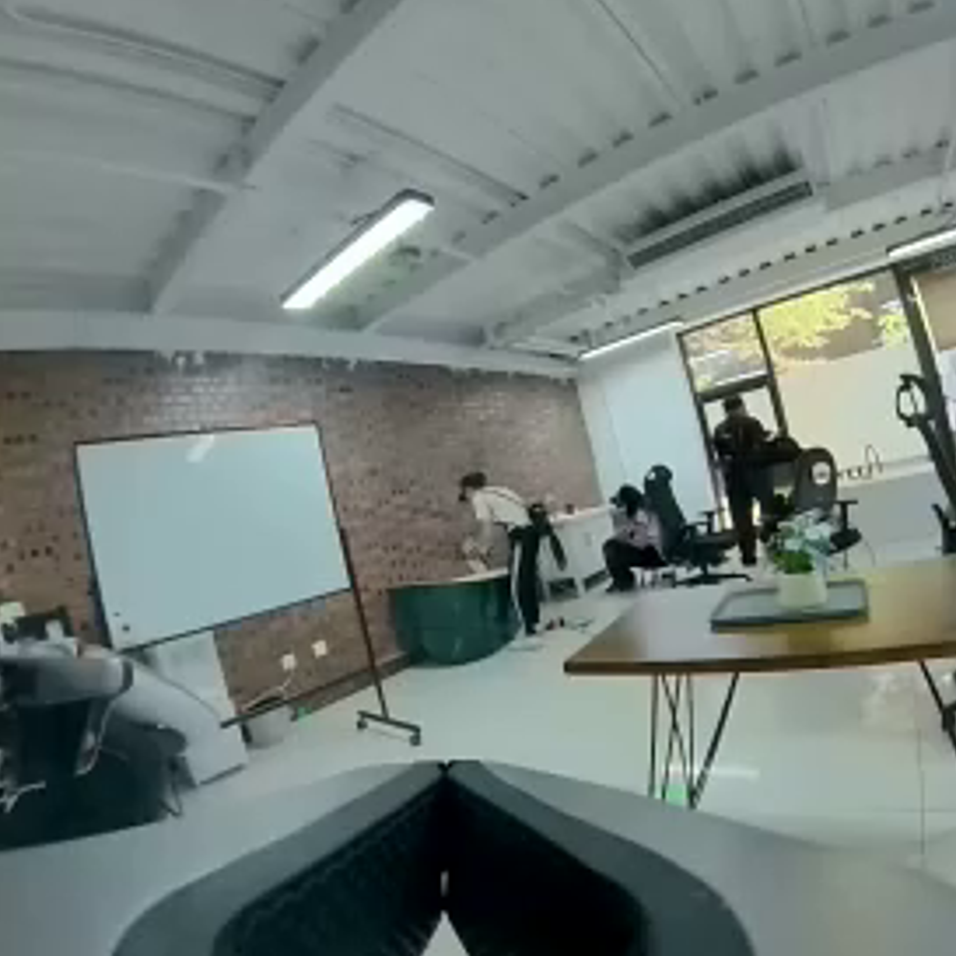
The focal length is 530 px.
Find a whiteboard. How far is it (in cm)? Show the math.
Location: (208, 527)
Opposite edges: (193, 437), (230, 619)
Size in the image = √((230 - 193)² + (619 - 437)²) = 186 px
True size ≈ 86.2 cm
Distance from the camera = focal length × true size / size in the image = 530 × 86.2 / 186 = 245.6 cm
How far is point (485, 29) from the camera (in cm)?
169.5
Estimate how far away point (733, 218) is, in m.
3.113
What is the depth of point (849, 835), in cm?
114.4
